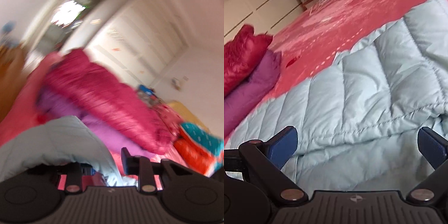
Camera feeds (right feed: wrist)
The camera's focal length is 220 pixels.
**What's the distance to pixel <237, 96> from the camera position? (Unit: m)**
0.468 meters.

**Need depth of pixel <342, 40> from the camera. (Unit: m)**
I'd estimate 0.543 meters.

**Is pixel <440, 180> more remote from the camera than pixel <277, 6>? True or false?**
false

